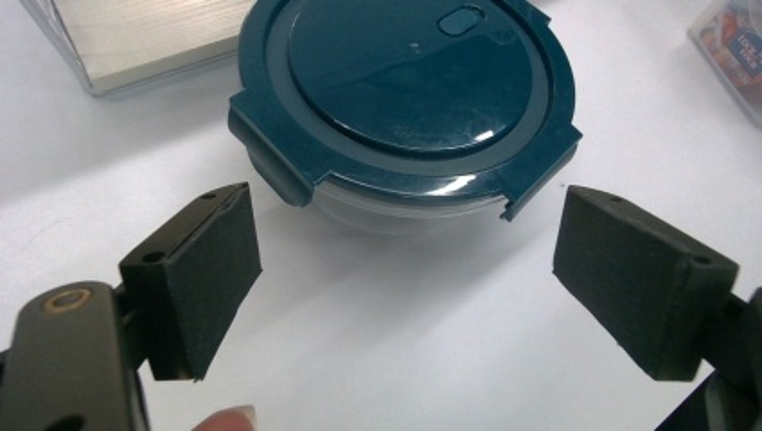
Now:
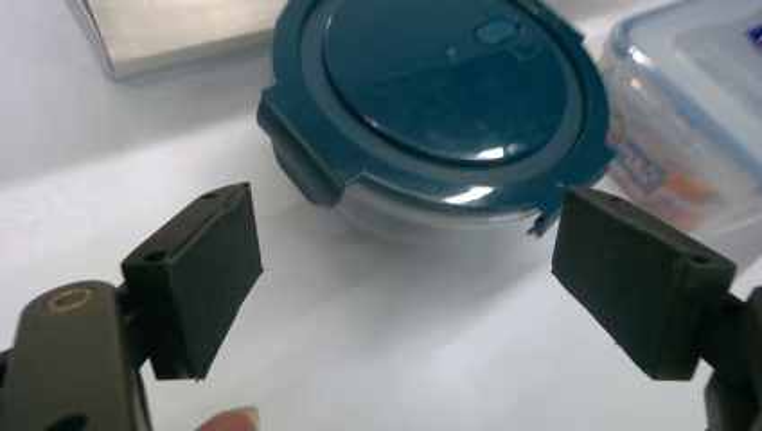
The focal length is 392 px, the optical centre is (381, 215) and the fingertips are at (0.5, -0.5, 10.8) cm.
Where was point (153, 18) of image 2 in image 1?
[128, 32]
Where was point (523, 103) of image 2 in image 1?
[489, 90]
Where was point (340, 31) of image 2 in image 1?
[305, 32]
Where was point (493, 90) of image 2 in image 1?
[457, 80]
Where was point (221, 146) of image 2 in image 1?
[204, 152]
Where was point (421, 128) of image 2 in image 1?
[386, 124]
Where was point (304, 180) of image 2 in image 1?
[278, 182]
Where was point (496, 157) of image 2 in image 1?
[463, 146]
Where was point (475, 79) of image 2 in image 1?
[439, 71]
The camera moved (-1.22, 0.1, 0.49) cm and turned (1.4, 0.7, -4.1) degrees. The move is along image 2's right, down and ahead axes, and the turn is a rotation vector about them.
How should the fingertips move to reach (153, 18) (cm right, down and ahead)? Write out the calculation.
Same point in image 1: (128, 32)
Lens distortion: small, but the point shifts too little to triangulate reliably
Depth ≈ 21.7 cm
Right of the camera ≈ -12.8 cm
Down from the camera ≈ -11.1 cm
From the fingertips = (right, down, depth) − fingertips = (-12.8, -11.1, 21.7) − (0.5, -0.5, 10.8) = (-13.3, -10.6, 10.9) cm
Between the fingers? no
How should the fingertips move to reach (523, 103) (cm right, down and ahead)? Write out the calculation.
Same point in image 1: (489, 90)
Lens distortion: small
Corrected for the turn = (489, 90) rotated by (-1.4, -0.7, 4.1) degrees = (491, 109)
Shift in x = 491 − 523 = -32 px
Pixels from centre = 491 − 381 = 110 px
Depth = (focal length × move right − pixels from centre × move ahead) / shift = (392 × (-1.22) − 110 × 0.49) / (-32) = (-478.24 − 53.9) / (-32) = -532.14 / (-32) = 16.6 cm
Right of the camera = (x − centre x) × depth / focal length = (523 − 381) × 16.6 / 392 = 6.0 cm
Down from the camera = (y − centre y) × depth / focal length = (103 − 215) × 16.6 / 392 = -4.7 cm
From the fingertips = (right, down, depth) − fingertips = (6.0, -4.7, 16.6) − (0.5, -0.5, 10.8) = (5.5, -4.2, 5.8) cm
Between the fingers? no
